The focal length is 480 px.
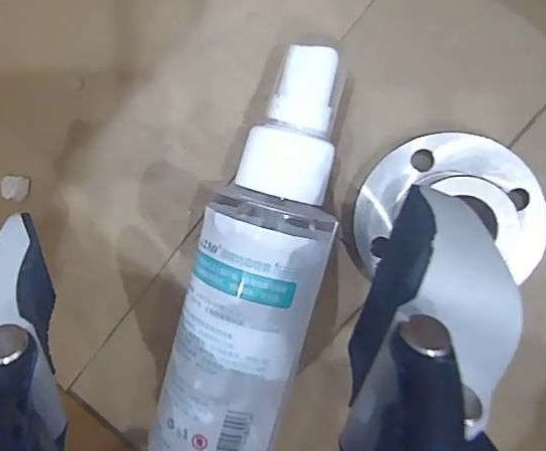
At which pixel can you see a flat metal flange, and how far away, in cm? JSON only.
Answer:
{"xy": [477, 169], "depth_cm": 15.6}

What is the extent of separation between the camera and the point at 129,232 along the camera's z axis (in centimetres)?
16.9

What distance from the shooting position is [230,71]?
0.160 meters

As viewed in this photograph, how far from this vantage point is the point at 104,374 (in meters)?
0.179

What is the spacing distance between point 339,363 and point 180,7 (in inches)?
5.34

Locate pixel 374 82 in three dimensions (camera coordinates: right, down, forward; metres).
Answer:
(0.034, -0.048, 0.164)

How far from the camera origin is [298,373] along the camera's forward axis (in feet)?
0.586

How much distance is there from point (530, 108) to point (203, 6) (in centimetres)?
11.3

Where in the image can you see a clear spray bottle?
[235,316]

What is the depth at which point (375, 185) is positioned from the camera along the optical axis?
0.525 feet

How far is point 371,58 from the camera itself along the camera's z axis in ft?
0.532

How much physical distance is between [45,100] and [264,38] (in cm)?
8.1

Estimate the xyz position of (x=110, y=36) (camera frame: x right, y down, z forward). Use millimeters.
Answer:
(-56, -66, 160)

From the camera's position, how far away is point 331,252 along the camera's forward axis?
171 millimetres

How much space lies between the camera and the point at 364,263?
6.53 inches

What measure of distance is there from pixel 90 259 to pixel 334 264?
0.287 ft
